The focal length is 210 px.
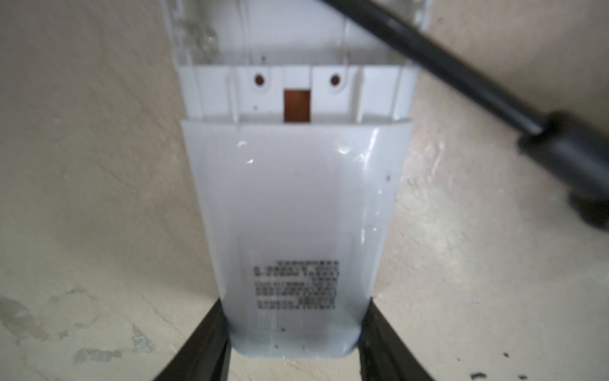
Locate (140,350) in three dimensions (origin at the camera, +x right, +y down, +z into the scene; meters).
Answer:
(-0.091, 0.093, 0.127)

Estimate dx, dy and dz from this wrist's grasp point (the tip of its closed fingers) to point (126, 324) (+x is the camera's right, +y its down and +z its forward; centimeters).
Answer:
(-8.9, 2.0, 2.1)

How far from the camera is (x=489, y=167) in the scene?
6.4 centimetres

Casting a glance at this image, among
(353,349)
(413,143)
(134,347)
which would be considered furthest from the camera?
(134,347)

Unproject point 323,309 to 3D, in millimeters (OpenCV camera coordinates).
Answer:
(10, 39, 71)

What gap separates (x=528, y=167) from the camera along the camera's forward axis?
2.50 inches

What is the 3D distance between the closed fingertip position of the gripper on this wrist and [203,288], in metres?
0.041

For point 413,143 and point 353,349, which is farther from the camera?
point 353,349

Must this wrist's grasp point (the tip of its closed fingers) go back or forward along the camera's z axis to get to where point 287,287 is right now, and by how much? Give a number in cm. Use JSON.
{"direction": "back", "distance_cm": 2.7}

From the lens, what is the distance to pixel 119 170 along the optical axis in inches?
2.82

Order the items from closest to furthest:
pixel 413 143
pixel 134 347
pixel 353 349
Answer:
pixel 413 143, pixel 353 349, pixel 134 347

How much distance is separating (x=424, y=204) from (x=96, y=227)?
0.123 metres

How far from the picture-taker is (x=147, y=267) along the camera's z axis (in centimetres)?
9.3

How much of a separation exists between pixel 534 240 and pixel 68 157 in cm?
16.3

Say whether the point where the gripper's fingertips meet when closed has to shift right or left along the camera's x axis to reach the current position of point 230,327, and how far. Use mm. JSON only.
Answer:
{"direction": "left", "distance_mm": 22}

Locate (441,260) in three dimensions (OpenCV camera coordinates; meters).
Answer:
(0.057, 0.027, 0.082)

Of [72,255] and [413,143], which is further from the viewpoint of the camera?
[72,255]

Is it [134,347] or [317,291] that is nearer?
[317,291]

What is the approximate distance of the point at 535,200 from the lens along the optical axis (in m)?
0.068

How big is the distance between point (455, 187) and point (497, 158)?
0.013 meters

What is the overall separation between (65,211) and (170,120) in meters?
0.060

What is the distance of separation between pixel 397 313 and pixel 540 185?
2.73 inches

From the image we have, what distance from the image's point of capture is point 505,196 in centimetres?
6.8

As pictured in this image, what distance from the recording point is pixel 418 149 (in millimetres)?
63

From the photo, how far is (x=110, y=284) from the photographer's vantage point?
100mm

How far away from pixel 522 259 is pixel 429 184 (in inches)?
1.99

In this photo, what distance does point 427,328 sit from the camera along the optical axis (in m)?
0.101
